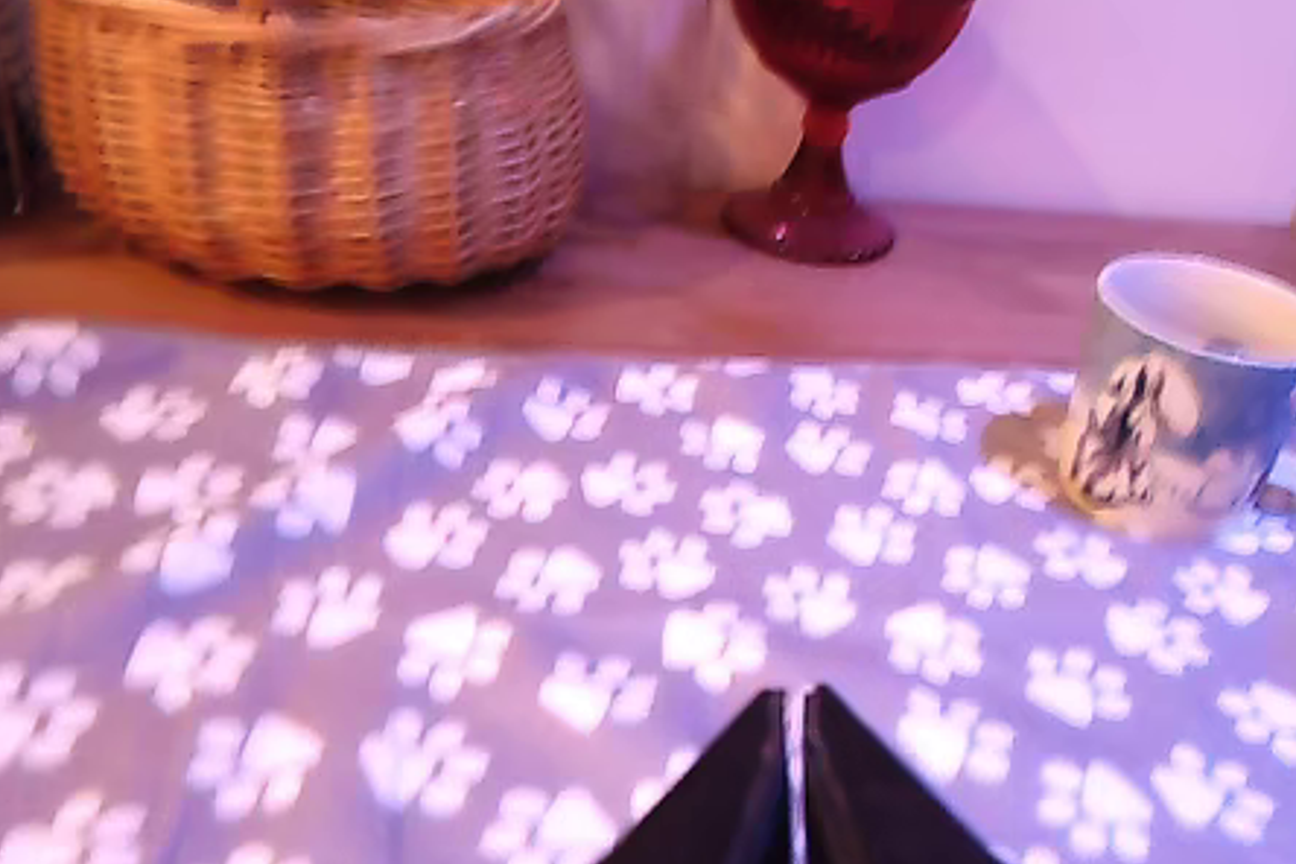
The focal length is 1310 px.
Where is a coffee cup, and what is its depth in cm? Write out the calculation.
Position in the image: (1198, 386)
Edge pixels: (1080, 369), (1295, 423)
Size in the image = √((1295 - 1080)² + (423 - 369)²) = 222 px
Actual size ≈ 7.4 cm
Distance = focal length × actual size / size in the image = 1310 × 7.4 / 222 = 43.7 cm
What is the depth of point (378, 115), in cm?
50.3
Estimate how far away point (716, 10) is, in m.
0.67
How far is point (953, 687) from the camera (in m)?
0.39
